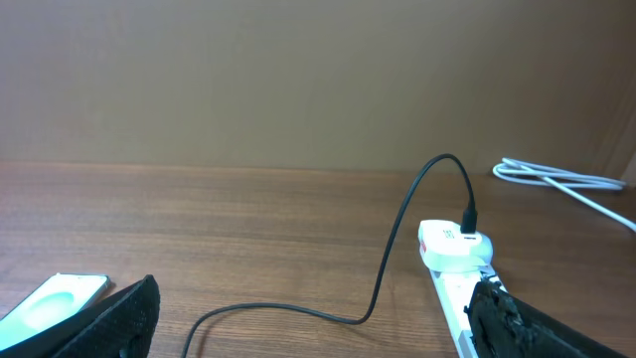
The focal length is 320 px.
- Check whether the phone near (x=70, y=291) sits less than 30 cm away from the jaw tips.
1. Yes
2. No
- 2
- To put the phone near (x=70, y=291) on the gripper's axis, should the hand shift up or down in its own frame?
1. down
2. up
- 1
